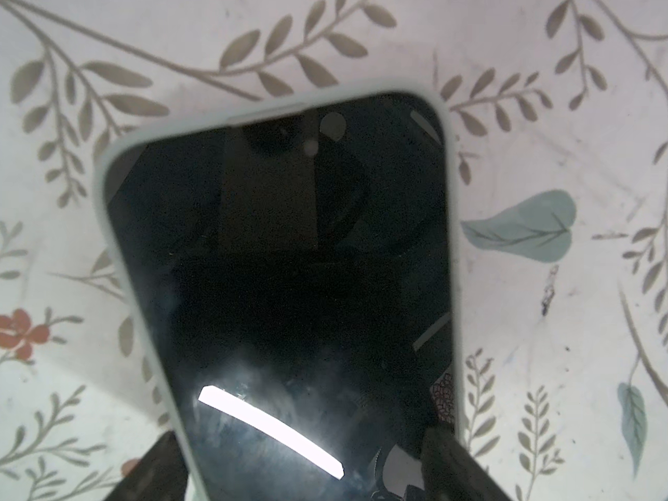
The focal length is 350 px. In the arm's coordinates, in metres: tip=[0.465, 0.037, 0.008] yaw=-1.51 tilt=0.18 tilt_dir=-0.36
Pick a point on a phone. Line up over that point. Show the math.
Phone: pixel (284, 275)
Where the gripper would land: (302, 452)
Error right in the image ≈ -0.004 m
Error up in the image ≈ 0.048 m
Image right, in the arm's axes = (cos(yaw), sin(yaw)) = (cos(-1.51), sin(-1.51)) = (0.061, -0.998)
Image up, in the arm's axes = (-sin(yaw), cos(yaw)) = (0.998, 0.061)
Move = error right × image right + error up × image up = -0.004 × (0.061, -0.998) + 0.048 × (0.998, 0.061) = (0.048, 0.007) m
New position = tip + move = (0.465, 0.037) + (0.048, 0.007) = (0.513, 0.044) m
Distance to move = √(0.048² + 0.007²) = 0.049 m
Already lined up (within 0.02 m)? 0.049 ≥ 0.02, so no
